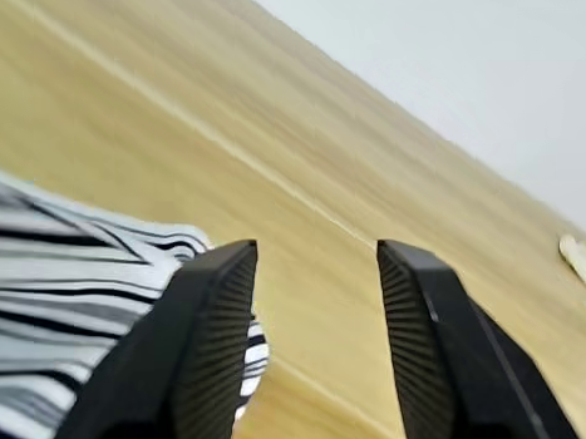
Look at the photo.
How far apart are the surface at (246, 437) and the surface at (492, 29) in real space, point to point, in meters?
0.573 metres

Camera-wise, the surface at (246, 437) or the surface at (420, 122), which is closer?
the surface at (246, 437)

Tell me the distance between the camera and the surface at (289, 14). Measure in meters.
0.543 metres

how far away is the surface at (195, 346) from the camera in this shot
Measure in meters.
0.059 metres

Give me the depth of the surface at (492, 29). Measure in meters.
0.517 metres

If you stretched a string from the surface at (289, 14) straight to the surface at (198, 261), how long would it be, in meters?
0.553 metres

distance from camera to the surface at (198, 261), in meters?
0.079 metres

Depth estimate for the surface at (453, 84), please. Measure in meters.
0.558 metres

